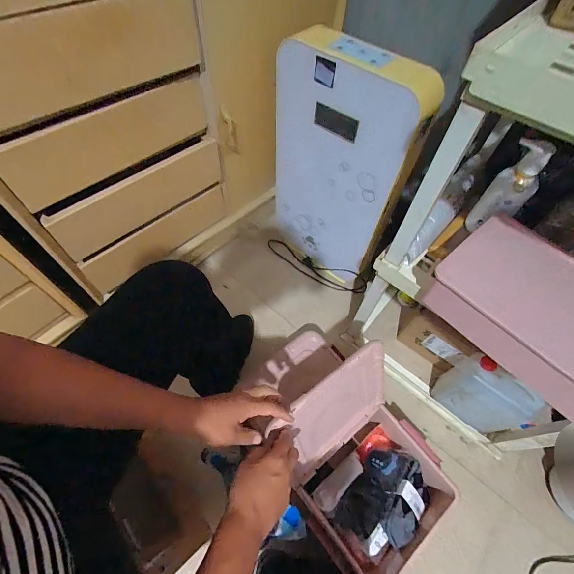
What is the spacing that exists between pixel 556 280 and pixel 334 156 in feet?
1.744

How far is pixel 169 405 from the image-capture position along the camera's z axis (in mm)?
385

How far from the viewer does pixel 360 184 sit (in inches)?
28.54

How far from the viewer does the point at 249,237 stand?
1.099 m

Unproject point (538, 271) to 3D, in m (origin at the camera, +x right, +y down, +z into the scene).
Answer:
(0.492, -0.031, 0.604)

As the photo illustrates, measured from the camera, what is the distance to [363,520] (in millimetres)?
647

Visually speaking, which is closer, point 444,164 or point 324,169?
point 444,164

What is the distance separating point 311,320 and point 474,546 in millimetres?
655

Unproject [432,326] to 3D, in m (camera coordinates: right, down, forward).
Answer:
(0.372, 0.101, 0.792)

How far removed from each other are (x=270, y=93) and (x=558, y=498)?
112.5 cm

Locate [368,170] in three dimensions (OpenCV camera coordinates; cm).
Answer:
(18.2, -26.1, 69.1)

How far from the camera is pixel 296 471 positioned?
0.625 m

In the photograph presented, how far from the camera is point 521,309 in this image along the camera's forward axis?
62.1 cm

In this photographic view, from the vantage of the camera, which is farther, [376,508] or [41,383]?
[376,508]

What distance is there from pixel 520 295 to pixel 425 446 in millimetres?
394

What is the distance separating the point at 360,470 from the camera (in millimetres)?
701

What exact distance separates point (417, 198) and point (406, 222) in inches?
2.00

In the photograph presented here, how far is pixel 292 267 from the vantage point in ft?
3.613

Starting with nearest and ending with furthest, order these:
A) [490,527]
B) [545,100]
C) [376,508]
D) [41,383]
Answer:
[41,383], [545,100], [376,508], [490,527]

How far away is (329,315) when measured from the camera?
3.185 ft

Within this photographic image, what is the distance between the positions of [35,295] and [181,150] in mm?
458

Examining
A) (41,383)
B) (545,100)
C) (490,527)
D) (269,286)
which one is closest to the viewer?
(41,383)

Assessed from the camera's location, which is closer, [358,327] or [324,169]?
[324,169]
